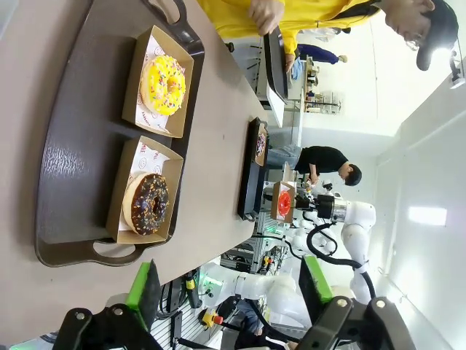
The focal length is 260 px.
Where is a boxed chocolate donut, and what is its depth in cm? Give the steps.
Position in the image: (144, 157)
Opposite edges: (134, 244), (155, 141)
Span in the image = √((155 - 134)² + (244 - 141)²) = 105 px
True span ≈ 15.2 cm
Depth = focal length · true span / span in the image = 260 · 15.2 / 105 = 37.6 cm
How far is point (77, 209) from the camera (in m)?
0.279
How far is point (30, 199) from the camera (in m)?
0.214
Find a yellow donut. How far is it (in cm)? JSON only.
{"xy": [162, 87], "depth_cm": 35.0}
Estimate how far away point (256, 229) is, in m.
2.639
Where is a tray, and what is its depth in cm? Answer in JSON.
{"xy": [88, 133], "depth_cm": 28.3}
